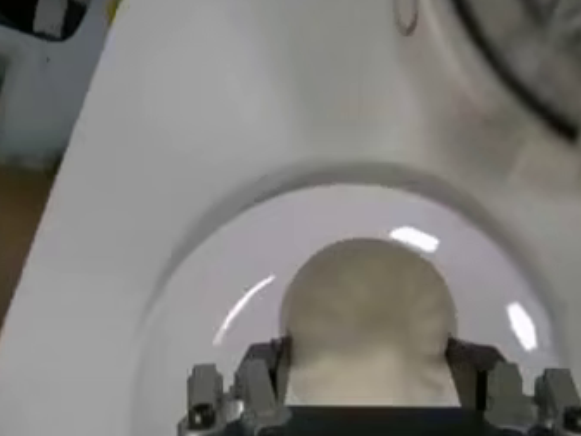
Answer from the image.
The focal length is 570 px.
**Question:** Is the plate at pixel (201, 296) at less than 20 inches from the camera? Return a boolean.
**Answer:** True

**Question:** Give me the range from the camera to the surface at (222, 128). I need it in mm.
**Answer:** Around 438 millimetres.

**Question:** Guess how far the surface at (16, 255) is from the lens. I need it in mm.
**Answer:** Around 1097 millimetres.

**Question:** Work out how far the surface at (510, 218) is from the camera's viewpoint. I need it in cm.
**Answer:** Around 43.6 centimetres.

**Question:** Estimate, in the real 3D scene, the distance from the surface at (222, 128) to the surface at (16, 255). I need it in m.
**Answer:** Around 0.811 metres.

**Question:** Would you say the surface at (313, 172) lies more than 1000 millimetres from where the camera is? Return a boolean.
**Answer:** False

